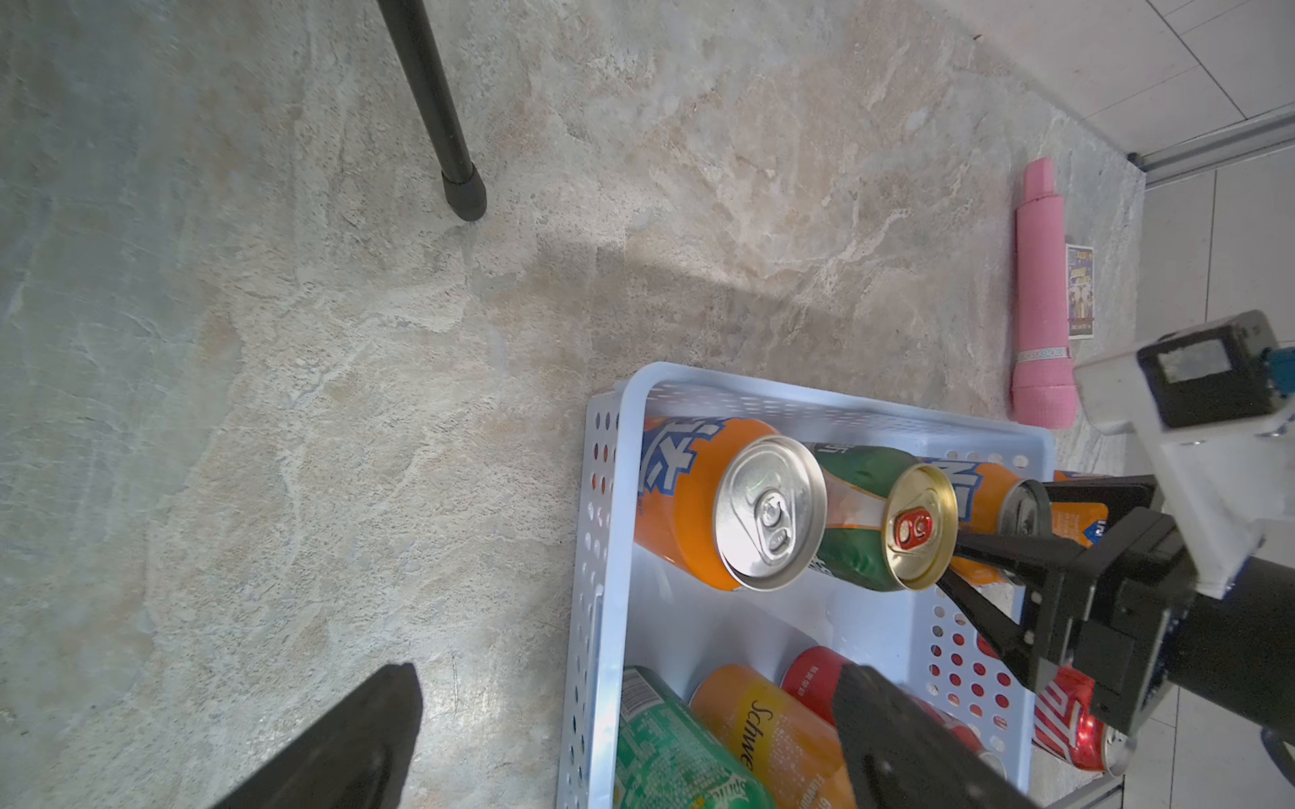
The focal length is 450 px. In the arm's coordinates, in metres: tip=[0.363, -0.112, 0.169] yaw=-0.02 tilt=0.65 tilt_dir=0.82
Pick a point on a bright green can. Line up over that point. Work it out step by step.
Bright green can: at (892, 501)
Going straight down, the gripper lands at: (493, 529)
Offset right in the image ≈ 0.147 m
Offset up in the image ≈ 0.019 m
Image right, in the arm's axes = (cos(yaw), sin(yaw)) = (cos(-0.02), sin(-0.02)) = (1.000, -0.020)
Image up, in the arm's axes = (-sin(yaw), cos(yaw)) = (0.020, 1.000)
Move = offset right * image right + offset up * image up = 0.147 * (1.000, -0.020) + 0.019 * (0.020, 1.000) = (0.147, 0.016) m
New position = tip + move = (0.363, -0.112) + (0.147, 0.016) = (0.510, -0.096) m
Distance to move = sqrt(0.147^2 + 0.016^2) = 0.148 m
Lined up already (within 0.02 m)? 0.148 >= 0.02, so no
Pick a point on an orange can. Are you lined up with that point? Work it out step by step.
Orange can: at (730, 518)
Going straight down, the gripper lands at: (493, 529)
Offset right in the image ≈ 0.061 m
Offset up in the image ≈ 0.019 m
Image right, in the arm's axes = (cos(yaw), sin(yaw)) = (cos(-0.02), sin(-0.02)) = (1.000, -0.020)
Image up, in the arm's axes = (-sin(yaw), cos(yaw)) = (0.020, 1.000)
Move = offset right * image right + offset up * image up = 0.061 * (1.000, -0.020) + 0.019 * (0.020, 1.000) = (0.061, 0.018) m
New position = tip + move = (0.363, -0.112) + (0.061, 0.018) = (0.424, -0.094) m
Distance to move = sqrt(0.061^2 + 0.018^2) = 0.064 m
Lined up (within 0.02 m)? 0.064 >= 0.02, so no
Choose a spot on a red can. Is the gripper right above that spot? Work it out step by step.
Red can: at (1072, 734)
Going straight down, the gripper lands at: (493, 529)
Offset right in the image ≈ 0.373 m
Offset up in the image ≈ -0.153 m
Image right, in the arm's axes = (cos(yaw), sin(yaw)) = (cos(-0.02), sin(-0.02)) = (1.000, -0.020)
Image up, in the arm's axes = (-sin(yaw), cos(yaw)) = (0.020, 1.000)
Move = offset right * image right + offset up * image up = 0.373 * (1.000, -0.020) + (-0.153) * (0.020, 1.000) = (0.370, -0.160) m
New position = tip + move = (0.363, -0.112) + (0.370, -0.160) = (0.733, -0.272) m
Distance to move = sqrt(0.370^2 + (-0.160)^2) = 0.403 m
Lined up (within 0.02 m)? 0.403 >= 0.02, so no
